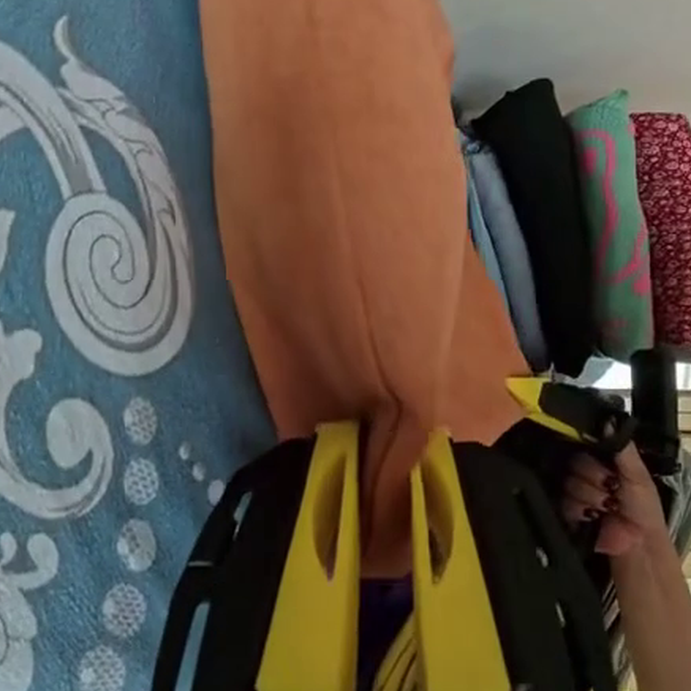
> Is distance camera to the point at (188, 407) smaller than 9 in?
Yes.
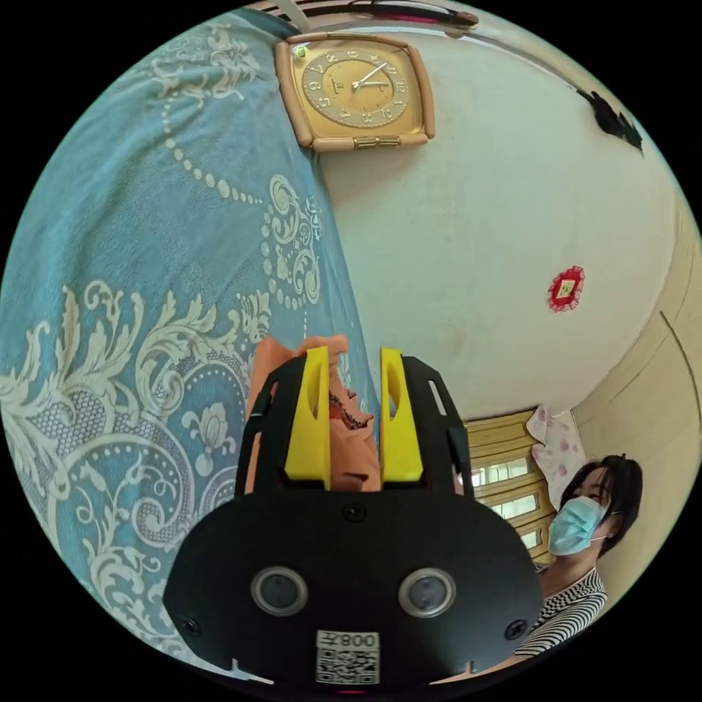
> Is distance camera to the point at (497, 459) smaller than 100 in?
Yes.
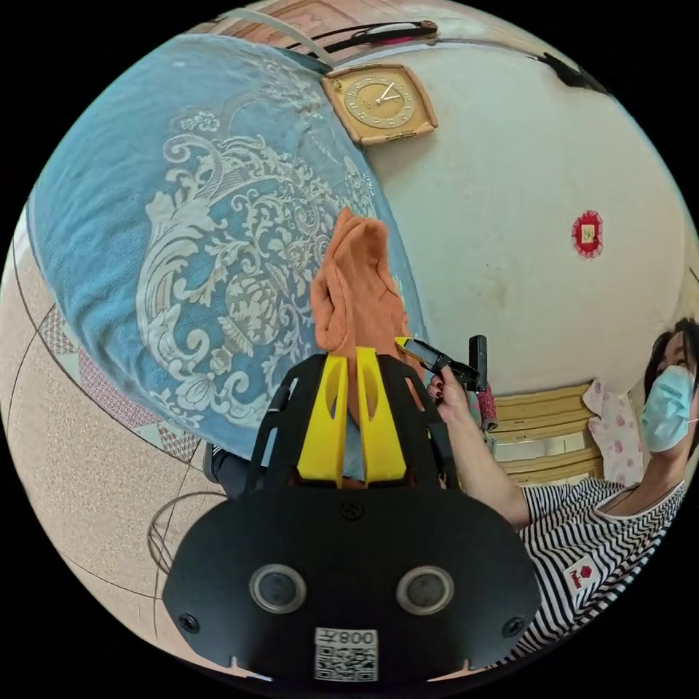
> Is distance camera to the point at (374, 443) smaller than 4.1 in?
Yes.
